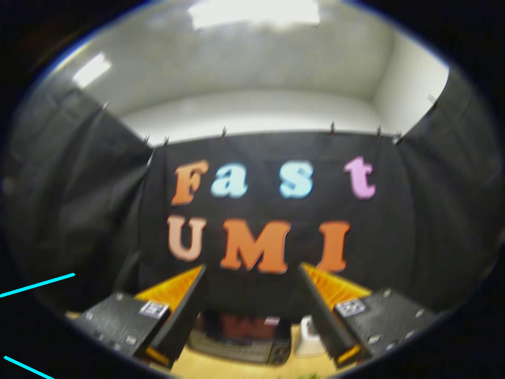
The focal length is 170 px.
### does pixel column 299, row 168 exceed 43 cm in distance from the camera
Yep

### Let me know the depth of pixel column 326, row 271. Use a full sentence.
From where the picture was taken, pixel column 326, row 271 is about 65.8 cm away.

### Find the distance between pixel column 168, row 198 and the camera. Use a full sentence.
Pixel column 168, row 198 is at a depth of 103.0 cm.

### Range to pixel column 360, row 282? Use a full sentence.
Pixel column 360, row 282 has a depth from the camera of 58.7 cm.

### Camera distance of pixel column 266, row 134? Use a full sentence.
The z-distance from the camera to pixel column 266, row 134 is 109.5 cm.

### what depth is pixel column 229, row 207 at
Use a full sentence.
Pixel column 229, row 207 has a depth from the camera of 90.6 cm.

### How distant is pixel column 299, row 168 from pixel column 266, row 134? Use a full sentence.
The actual distance between pixel column 266, row 134 and pixel column 299, row 168 is close to 37.4 cm.

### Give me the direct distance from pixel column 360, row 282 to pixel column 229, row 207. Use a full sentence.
The segment joining pixel column 360, row 282 and pixel column 229, row 207 has a length of 82.6 cm.

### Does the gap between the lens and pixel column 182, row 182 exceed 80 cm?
Yep

